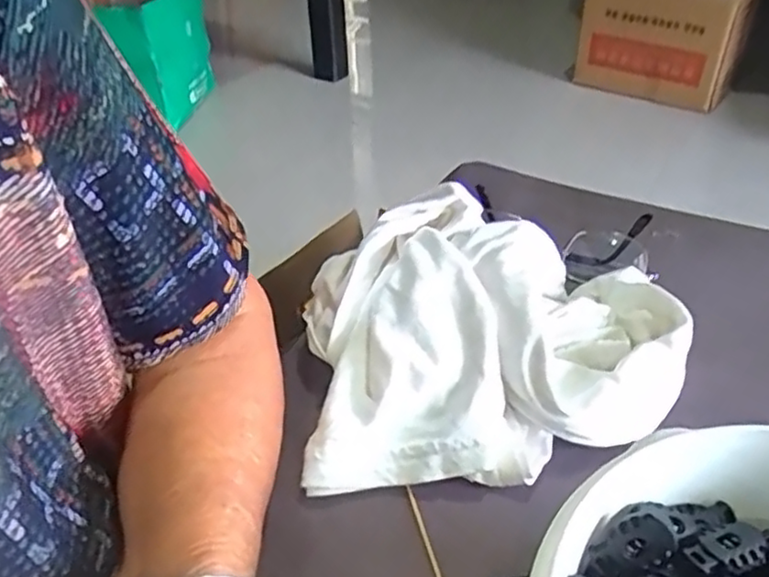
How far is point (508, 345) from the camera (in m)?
0.31
